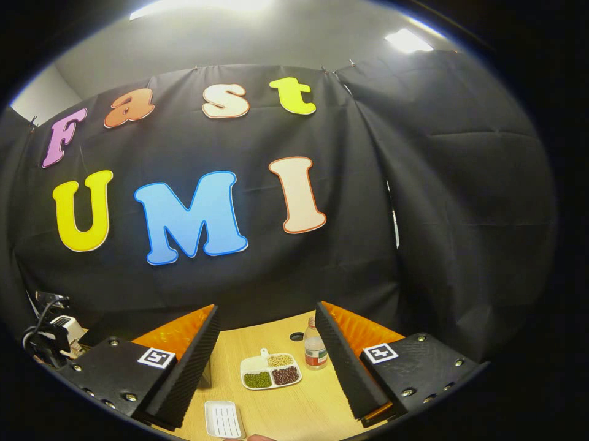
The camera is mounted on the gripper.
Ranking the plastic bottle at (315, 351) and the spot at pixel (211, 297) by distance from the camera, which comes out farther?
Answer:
the spot at pixel (211, 297)
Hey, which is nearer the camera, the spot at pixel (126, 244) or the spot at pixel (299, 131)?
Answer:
the spot at pixel (126, 244)
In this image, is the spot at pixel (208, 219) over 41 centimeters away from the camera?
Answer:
yep
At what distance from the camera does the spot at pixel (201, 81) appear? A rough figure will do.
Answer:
approximately 55 centimeters
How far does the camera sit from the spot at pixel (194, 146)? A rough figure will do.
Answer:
approximately 55 centimeters
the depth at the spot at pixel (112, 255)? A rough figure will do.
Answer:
approximately 43 centimeters
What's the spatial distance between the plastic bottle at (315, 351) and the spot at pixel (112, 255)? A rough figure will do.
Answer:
approximately 70 centimeters
